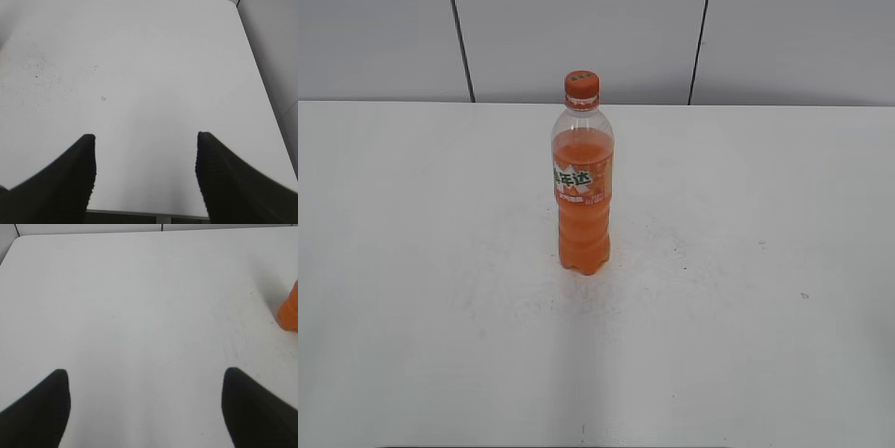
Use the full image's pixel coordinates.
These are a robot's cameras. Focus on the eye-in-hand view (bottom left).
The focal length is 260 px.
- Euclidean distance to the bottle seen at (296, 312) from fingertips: 39.4cm
